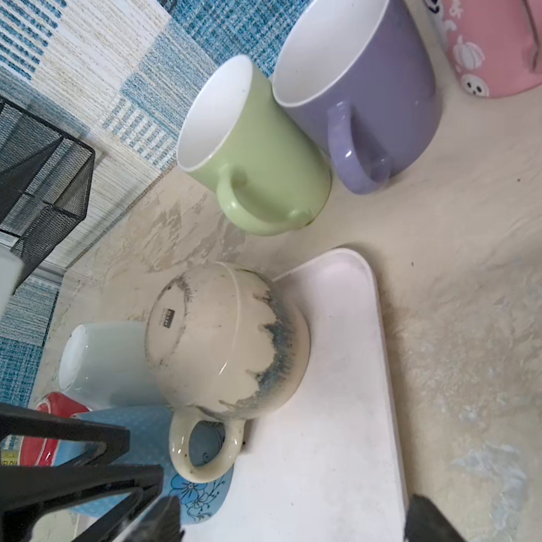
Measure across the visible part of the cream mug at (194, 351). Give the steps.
Physical span ~ 9.8 cm
Endpoints: (150, 314), (266, 413)
Span in the image = sqrt((266 - 150)**2 + (413 - 314)**2) = 153 px
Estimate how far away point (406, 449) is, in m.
0.200
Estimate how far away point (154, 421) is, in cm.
26.0
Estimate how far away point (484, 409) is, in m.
0.181
